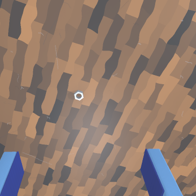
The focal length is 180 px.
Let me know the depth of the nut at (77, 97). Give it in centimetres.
20.3 centimeters from the camera.
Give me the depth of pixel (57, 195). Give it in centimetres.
Around 27.3 centimeters.
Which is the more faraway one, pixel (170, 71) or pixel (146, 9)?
Pixel (170, 71) is farther.
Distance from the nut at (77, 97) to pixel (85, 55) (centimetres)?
Around 4.8 centimeters, point to point.
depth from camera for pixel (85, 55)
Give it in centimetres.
I'd say 18.7 centimeters.
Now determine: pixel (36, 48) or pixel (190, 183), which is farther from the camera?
Farther: pixel (190, 183)
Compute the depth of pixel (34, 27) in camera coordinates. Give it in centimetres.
Around 17.2 centimeters.
